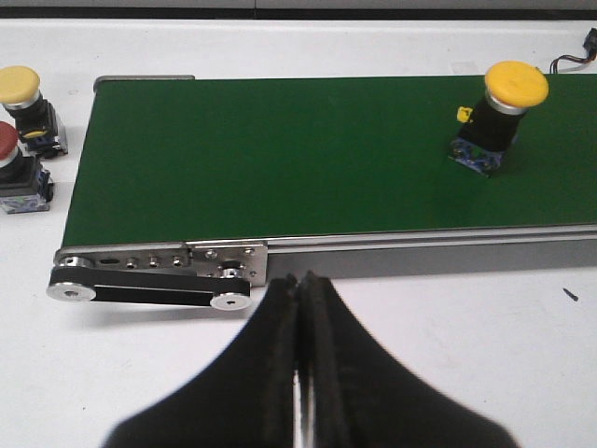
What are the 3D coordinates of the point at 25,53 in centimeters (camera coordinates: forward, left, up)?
(47.8, 28.4, 15.5)

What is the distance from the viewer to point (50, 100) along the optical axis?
0.445m

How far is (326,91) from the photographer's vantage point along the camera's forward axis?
0.373 m

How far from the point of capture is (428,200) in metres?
0.321

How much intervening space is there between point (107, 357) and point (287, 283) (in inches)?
10.20

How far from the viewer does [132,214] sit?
0.301 m

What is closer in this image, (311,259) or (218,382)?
(218,382)

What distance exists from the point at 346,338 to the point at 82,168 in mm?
289

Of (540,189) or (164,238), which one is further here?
(540,189)

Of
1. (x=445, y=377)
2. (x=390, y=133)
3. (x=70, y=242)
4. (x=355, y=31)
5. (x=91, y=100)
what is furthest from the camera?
(x=355, y=31)

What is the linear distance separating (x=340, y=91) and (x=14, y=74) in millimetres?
255

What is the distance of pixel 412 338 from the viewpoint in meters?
0.339

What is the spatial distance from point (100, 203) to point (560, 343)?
1.130 ft

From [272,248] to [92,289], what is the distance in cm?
11.3

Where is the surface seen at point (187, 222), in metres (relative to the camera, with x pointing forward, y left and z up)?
(0.300, 0.074, -0.013)

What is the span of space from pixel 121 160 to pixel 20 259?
119 millimetres

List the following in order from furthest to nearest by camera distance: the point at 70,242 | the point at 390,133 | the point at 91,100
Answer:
the point at 91,100
the point at 390,133
the point at 70,242

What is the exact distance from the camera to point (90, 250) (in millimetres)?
284

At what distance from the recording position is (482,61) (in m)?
0.515

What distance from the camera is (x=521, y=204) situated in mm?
323

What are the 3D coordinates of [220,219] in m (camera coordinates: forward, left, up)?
(0.303, 0.052, -0.011)

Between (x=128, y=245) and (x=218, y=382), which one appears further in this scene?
(x=128, y=245)

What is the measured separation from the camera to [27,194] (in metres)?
0.358
